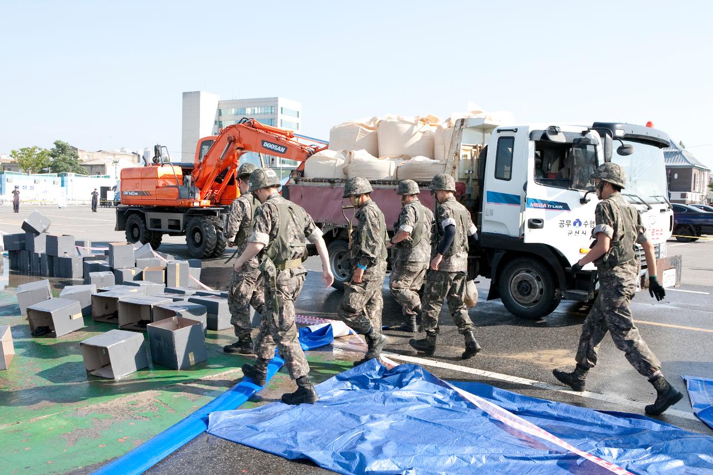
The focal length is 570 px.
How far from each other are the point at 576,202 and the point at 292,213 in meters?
4.02

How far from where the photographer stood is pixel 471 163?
8305mm

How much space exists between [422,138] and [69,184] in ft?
183

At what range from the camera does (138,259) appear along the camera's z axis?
9344 millimetres

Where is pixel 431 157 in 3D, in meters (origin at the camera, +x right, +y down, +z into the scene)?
(1.16, -1.24, 8.89)

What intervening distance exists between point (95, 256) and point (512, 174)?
761cm

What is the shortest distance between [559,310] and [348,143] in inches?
171

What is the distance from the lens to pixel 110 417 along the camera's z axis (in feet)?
13.9

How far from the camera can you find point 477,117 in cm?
830

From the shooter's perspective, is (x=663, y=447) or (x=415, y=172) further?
(x=415, y=172)

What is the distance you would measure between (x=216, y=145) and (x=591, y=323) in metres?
11.4

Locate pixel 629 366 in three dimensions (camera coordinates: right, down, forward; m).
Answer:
(2.76, 1.30, 5.78)

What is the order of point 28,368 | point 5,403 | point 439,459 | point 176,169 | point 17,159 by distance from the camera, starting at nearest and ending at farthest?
point 439,459 → point 5,403 → point 28,368 → point 176,169 → point 17,159

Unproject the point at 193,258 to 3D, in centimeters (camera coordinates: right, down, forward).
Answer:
(-405, 51, 1427)

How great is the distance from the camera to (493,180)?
301 inches

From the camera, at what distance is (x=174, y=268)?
8.77 meters

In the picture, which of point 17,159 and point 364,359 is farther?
point 17,159

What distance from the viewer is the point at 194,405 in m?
4.53

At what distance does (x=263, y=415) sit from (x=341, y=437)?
71cm

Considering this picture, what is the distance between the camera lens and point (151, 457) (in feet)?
11.7

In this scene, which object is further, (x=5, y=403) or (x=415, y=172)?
(x=415, y=172)

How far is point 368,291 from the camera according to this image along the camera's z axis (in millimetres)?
5727

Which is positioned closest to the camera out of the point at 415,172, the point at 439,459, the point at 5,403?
the point at 439,459
